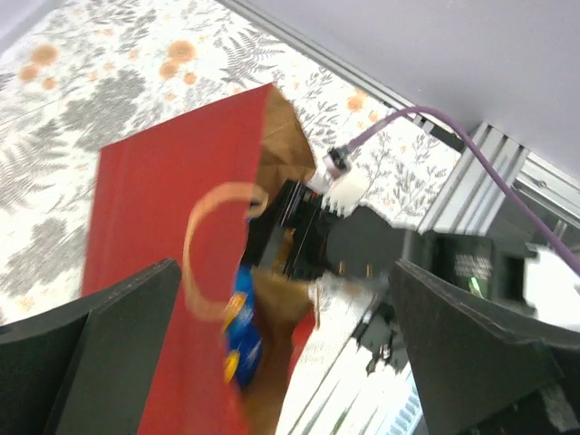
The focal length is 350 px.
shallower of point (404, 88) and point (513, 103)	point (513, 103)
depth difference (point (63, 39) farther than point (548, 112))	78mm
point (523, 149) distance from lens	570mm
estimated depth of point (104, 132)	537mm
range point (513, 103) to point (523, 149)	91mm
depth reading for point (30, 178)	512mm
